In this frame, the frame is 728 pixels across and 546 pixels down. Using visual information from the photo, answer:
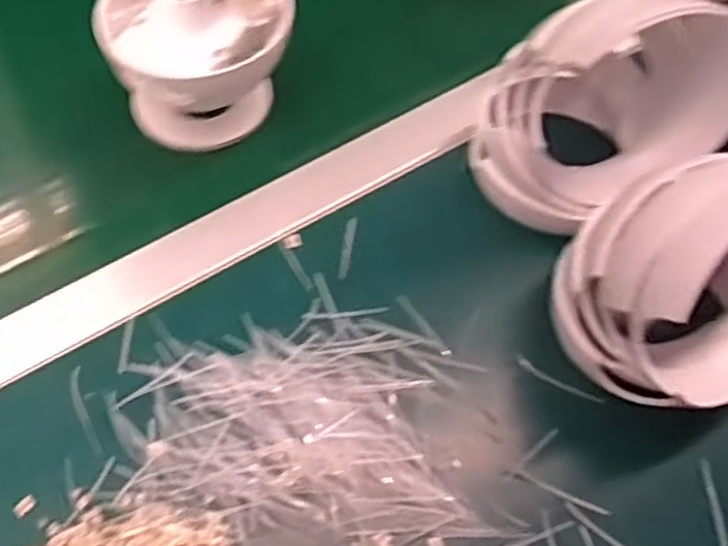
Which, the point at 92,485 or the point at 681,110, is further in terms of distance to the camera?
the point at 681,110

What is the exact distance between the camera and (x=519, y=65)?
466 mm

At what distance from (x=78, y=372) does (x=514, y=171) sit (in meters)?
0.281

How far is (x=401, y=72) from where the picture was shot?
871mm

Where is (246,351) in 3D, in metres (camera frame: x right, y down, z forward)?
(-0.069, 0.046, 0.425)

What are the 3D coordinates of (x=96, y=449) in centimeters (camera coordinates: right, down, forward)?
(-14.4, 9.5, 37.9)

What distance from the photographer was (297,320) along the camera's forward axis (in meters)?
0.440

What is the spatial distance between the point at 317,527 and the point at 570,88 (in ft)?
1.145

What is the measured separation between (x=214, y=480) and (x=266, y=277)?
0.131m

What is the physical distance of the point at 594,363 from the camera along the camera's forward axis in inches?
17.17

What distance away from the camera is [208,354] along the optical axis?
0.418 m

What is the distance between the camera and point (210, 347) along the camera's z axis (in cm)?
42.1

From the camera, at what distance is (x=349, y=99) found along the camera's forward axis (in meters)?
0.925

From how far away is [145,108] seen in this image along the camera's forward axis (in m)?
0.507

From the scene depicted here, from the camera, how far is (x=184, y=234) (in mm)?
477

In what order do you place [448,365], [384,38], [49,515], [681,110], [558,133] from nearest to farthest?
[49,515] < [448,365] < [681,110] < [558,133] < [384,38]

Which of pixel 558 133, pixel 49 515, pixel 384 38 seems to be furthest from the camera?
pixel 384 38

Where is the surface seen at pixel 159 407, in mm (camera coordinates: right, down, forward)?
(-113, 74, 397)

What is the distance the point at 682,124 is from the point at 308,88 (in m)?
0.532

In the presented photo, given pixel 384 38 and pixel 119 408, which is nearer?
pixel 119 408

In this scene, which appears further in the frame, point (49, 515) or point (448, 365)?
point (448, 365)

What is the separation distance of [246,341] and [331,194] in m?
0.114

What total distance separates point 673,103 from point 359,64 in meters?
0.463
